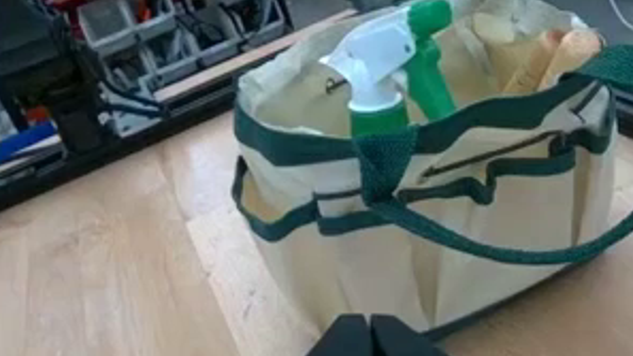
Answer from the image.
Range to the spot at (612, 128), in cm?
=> About 32.4 centimeters.
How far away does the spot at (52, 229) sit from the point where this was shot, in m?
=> Somewhere near 0.649 meters.
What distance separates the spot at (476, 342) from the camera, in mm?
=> It's 360 millimeters away.
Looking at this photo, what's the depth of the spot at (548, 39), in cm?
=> Approximately 32.0 centimeters.
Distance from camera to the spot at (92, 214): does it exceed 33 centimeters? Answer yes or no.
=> yes
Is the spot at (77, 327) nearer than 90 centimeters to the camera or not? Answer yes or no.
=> yes
